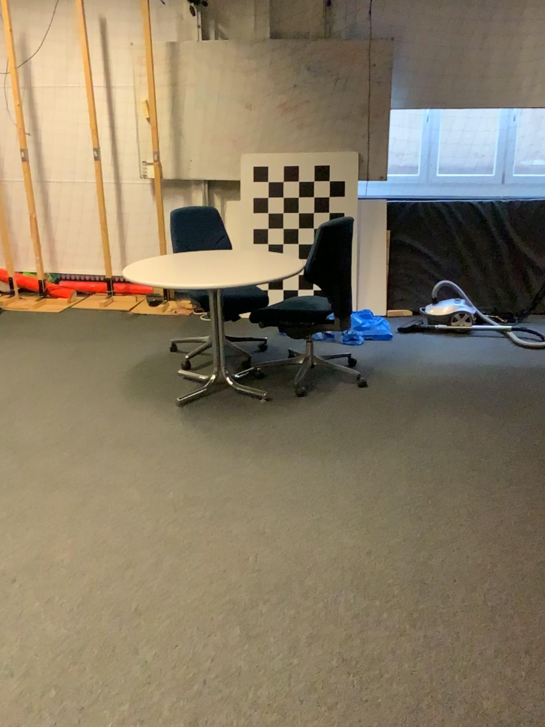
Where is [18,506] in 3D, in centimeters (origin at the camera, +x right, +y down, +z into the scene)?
(-103, 58, 294)

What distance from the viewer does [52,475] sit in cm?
318

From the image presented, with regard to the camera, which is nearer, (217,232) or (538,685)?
(538,685)

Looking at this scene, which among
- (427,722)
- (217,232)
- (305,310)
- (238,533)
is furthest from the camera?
(217,232)

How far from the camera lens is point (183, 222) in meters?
4.73

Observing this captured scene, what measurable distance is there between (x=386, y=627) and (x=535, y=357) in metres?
2.92

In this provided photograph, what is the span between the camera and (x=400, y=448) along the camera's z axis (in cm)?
340

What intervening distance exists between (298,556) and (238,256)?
79.5 inches

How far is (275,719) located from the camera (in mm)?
1875

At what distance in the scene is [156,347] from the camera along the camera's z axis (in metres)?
4.91

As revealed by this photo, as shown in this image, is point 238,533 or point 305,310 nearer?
point 238,533

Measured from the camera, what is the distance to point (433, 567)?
2.50m

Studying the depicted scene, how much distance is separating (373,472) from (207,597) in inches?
42.9

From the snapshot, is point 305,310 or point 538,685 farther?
point 305,310

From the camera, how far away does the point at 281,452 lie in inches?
133

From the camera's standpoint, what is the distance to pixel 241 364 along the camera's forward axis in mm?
4551

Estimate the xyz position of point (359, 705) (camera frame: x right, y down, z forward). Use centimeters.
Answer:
(23, 91, 191)

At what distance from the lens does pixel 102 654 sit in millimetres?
2106

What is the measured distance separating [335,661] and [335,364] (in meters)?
2.63

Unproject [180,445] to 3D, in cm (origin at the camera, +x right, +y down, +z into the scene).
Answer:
(-44, 39, 347)

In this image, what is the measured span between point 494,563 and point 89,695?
1.41m

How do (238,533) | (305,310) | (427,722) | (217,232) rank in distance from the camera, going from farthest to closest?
(217,232) > (305,310) > (238,533) > (427,722)

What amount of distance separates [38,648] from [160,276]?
2.13m
